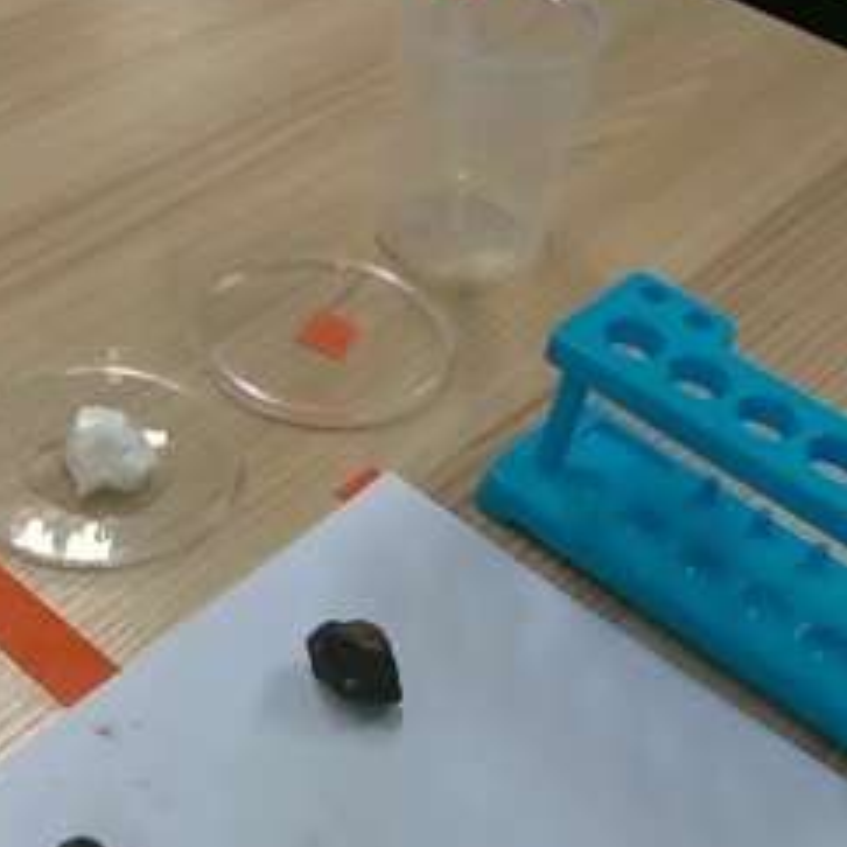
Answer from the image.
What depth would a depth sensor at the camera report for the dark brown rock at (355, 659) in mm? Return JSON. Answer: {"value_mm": 375}
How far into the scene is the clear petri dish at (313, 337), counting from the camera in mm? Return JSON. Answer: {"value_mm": 495}
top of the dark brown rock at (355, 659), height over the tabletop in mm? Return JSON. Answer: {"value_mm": 19}
